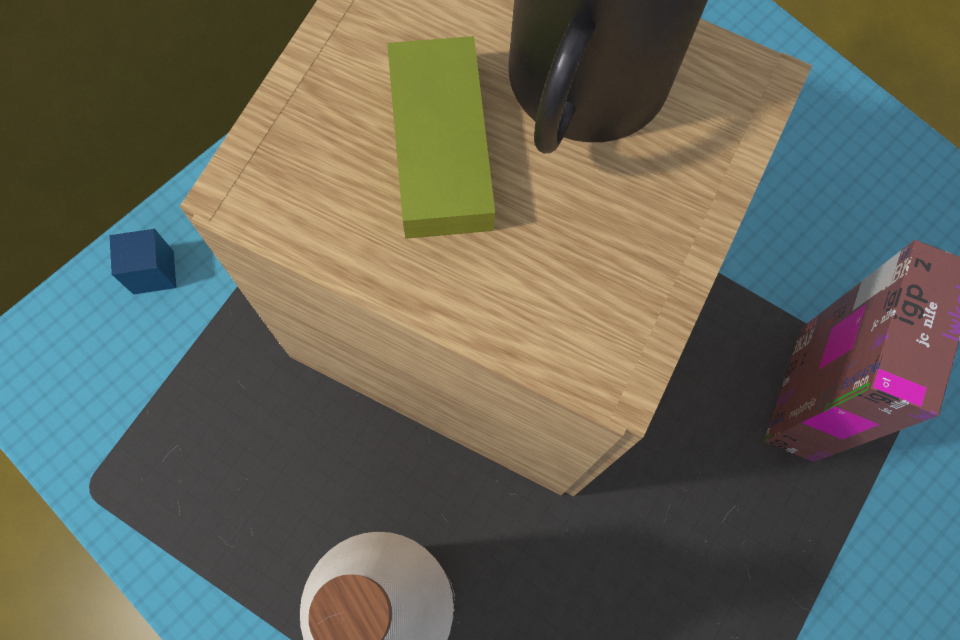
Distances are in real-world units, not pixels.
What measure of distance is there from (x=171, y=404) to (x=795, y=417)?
0.446 m

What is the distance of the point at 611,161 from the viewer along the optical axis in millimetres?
437

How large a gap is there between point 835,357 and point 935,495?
0.553 ft

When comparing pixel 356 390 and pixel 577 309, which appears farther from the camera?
pixel 356 390

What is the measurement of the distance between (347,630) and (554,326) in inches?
6.40

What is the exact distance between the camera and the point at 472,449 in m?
0.648

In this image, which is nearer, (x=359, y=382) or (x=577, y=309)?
(x=577, y=309)

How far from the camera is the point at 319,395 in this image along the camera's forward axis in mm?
661

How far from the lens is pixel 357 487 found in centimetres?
64.2

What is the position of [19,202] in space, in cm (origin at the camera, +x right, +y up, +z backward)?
(-47.5, 12.1, -91.5)

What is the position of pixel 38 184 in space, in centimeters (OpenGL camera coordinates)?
(-45.7, 14.0, -91.7)

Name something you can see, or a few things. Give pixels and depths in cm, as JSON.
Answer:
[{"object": "block", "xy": [142, 261], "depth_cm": 64.1}]

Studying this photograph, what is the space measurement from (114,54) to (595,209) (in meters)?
0.633

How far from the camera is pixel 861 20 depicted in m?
1.771

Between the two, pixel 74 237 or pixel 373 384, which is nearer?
pixel 373 384

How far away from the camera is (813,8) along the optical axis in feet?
5.830

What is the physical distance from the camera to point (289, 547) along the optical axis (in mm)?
629

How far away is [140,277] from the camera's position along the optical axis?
0.652 m
